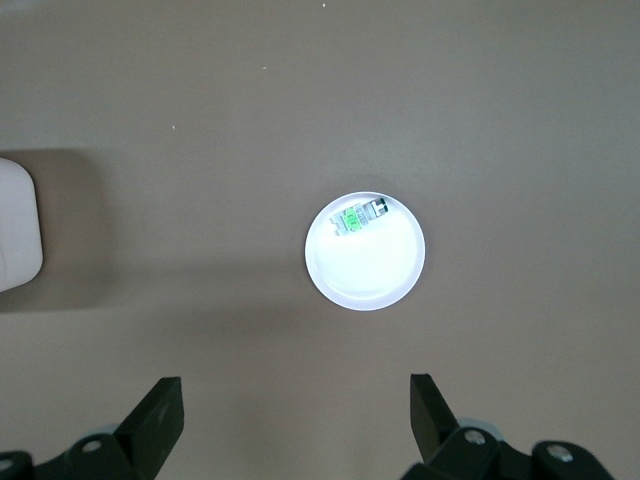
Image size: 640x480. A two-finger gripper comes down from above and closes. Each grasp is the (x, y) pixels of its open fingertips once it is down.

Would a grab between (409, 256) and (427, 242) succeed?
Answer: No

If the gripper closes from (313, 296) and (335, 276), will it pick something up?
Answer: Yes

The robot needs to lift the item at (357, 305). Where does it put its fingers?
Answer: [[312, 289], [330, 275]]

